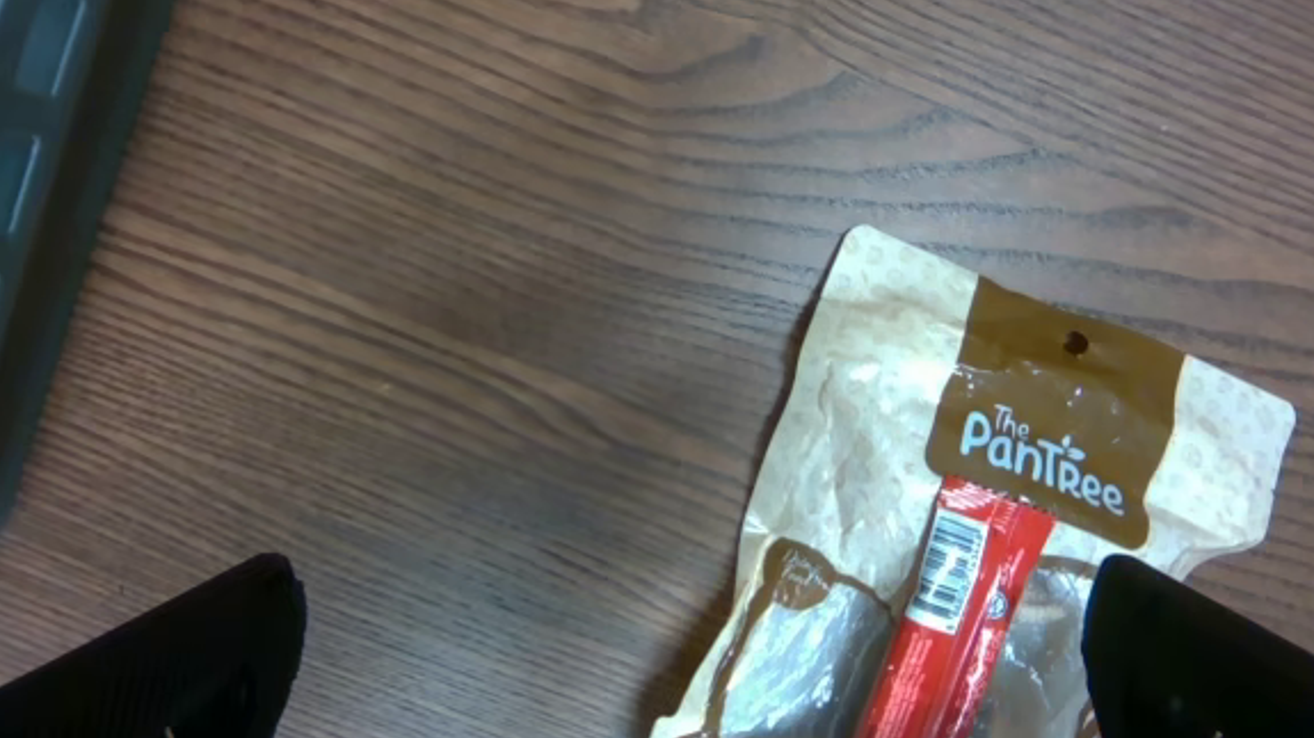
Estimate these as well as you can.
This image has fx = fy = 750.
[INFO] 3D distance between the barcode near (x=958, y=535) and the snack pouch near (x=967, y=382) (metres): 0.04
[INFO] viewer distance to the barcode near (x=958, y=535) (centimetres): 21
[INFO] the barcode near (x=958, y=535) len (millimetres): 32
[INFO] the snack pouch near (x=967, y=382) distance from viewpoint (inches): 9
